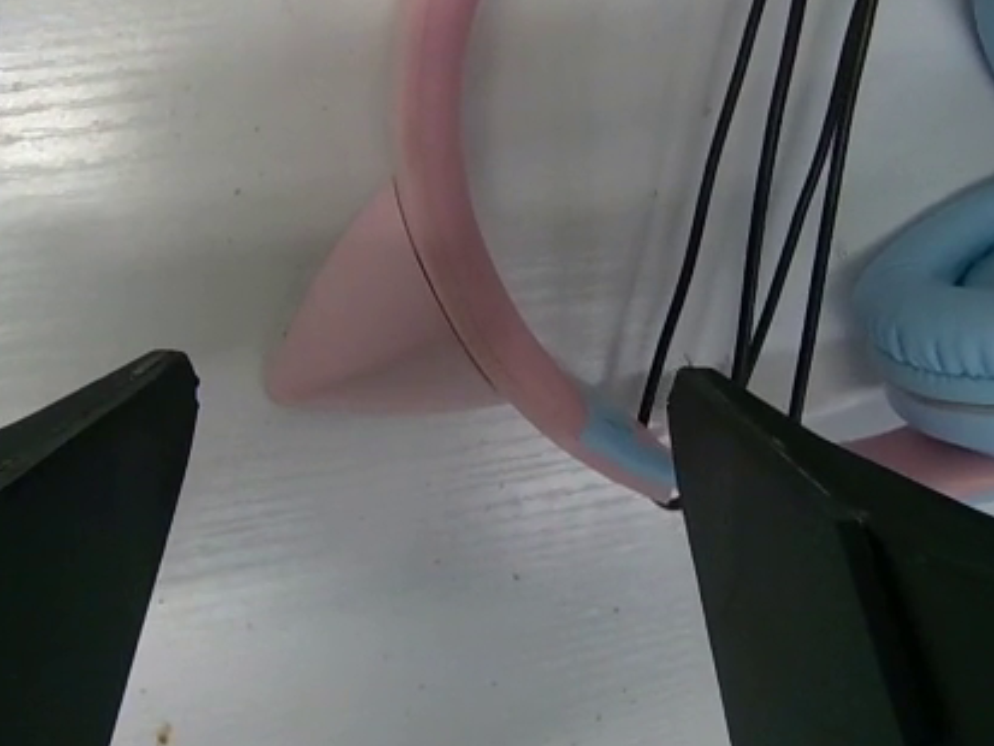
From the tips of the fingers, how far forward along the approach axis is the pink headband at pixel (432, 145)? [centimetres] 4.4
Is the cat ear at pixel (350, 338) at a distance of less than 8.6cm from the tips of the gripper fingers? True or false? True.
